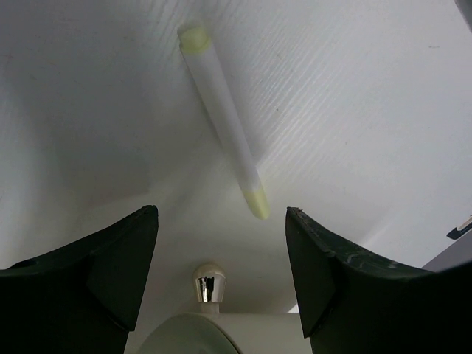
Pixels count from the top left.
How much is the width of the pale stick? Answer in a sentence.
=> To fit around the pale stick, the fingers should spread 14 mm.
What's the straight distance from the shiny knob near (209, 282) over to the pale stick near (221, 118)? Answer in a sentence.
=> Measured in 3D, the distance from the shiny knob to the pale stick is 126 mm.
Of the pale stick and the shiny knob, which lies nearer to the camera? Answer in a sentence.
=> Between the pale stick and the shiny knob, the lens is nearest to the pale stick.
